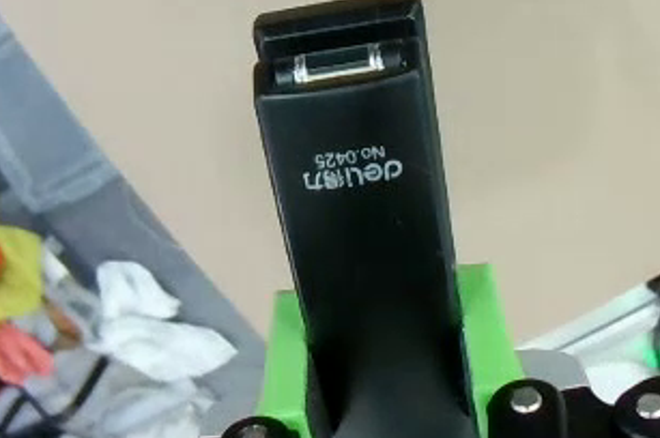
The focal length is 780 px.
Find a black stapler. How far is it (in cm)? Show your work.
Position in the image: (355, 222)
Endpoints: (295, 284), (455, 263)
Size in the image = sqrt((455 - 295)^2 + (284 - 263)^2) = 161 px
Real size: about 2.8 cm
Distance from the camera = focal length * real size / size in the image = 780 * 2.8 / 161 = 13.6 cm
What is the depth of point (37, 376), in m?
1.688
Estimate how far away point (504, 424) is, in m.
0.102
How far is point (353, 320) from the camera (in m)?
0.132
